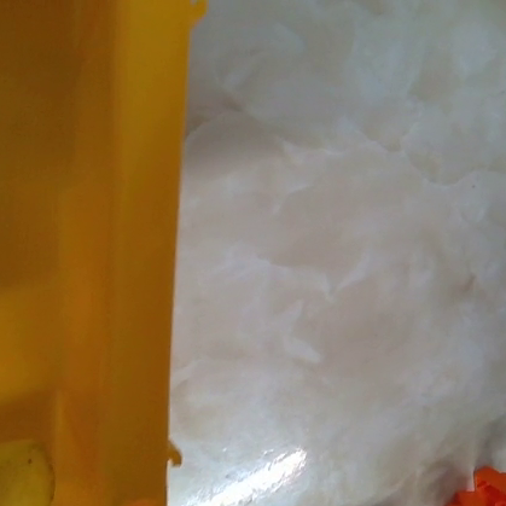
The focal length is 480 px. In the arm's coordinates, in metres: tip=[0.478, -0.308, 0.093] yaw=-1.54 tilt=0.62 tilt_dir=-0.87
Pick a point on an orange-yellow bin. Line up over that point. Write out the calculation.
Orange-yellow bin: at (42, 105)
Spot straight below the gripper: (175, 381)
Offset right in the picture ≈ -0.037 m
Offset up in the picture ≈ 0.082 m
Picture right, in the arm's axes = (cos(yaw), sin(yaw)) = (cos(-1.54), sin(-1.54)) = (0.031, -1.000)
Picture up, in the arm's axes = (-sin(yaw), cos(yaw)) = (1.000, 0.031)
Move = offset right × picture right + offset up × picture up = -0.037 × (0.031, -1.000) + 0.082 × (1.000, 0.031) = (0.081, 0.040) m
New position = tip + move = (0.478, -0.308) + (0.081, 0.040) = (0.559, -0.268) m
Distance to move = √(0.081² + 0.040²) = 0.090 m
Lined up before moving (within 0.02 m)? 0.090 ≥ 0.02, so no
